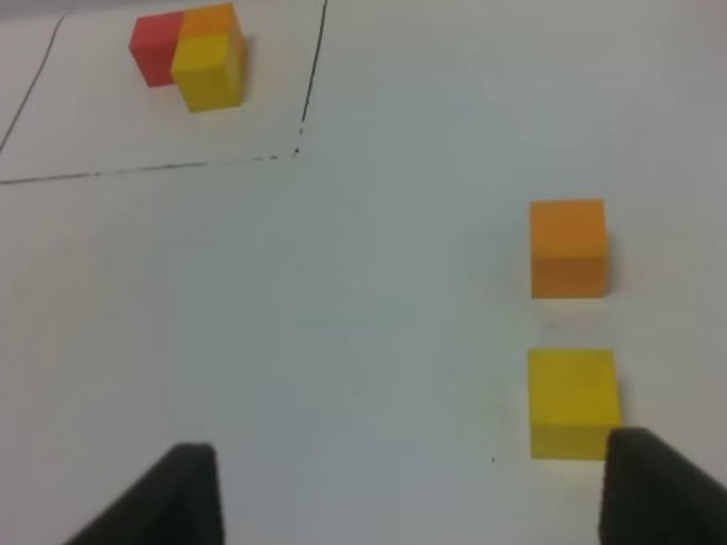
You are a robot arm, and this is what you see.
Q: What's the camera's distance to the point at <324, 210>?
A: 512 millimetres
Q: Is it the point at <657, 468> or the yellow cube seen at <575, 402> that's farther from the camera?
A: the yellow cube seen at <575, 402>
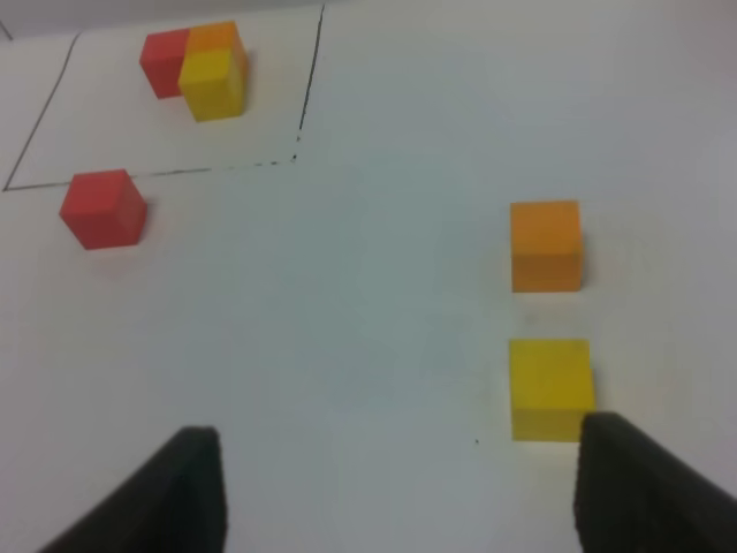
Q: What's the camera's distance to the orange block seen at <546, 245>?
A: 408 millimetres
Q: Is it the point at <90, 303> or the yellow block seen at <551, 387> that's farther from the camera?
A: the point at <90, 303>
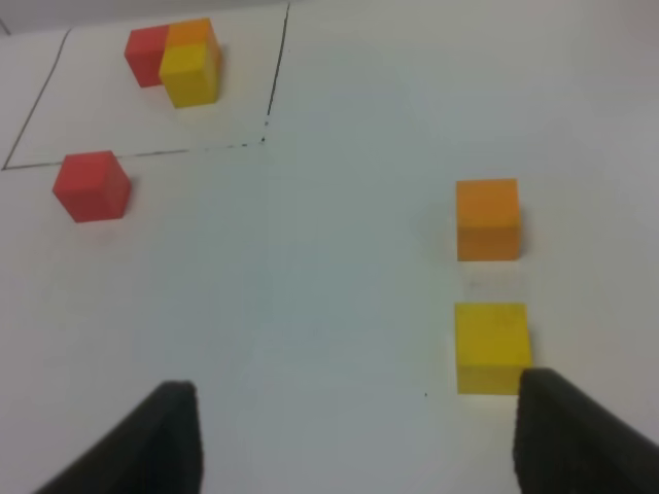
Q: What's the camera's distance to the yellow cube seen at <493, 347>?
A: 352 millimetres
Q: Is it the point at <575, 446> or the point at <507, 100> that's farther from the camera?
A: the point at <507, 100>
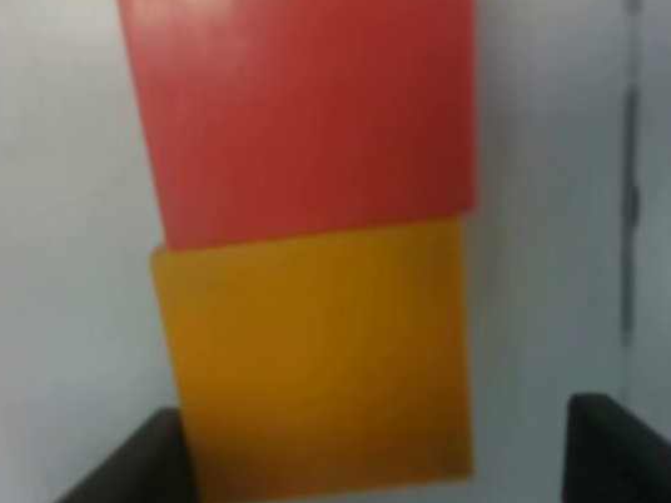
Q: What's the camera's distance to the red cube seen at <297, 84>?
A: 89 millimetres
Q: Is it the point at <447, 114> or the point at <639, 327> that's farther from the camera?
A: the point at <639, 327>
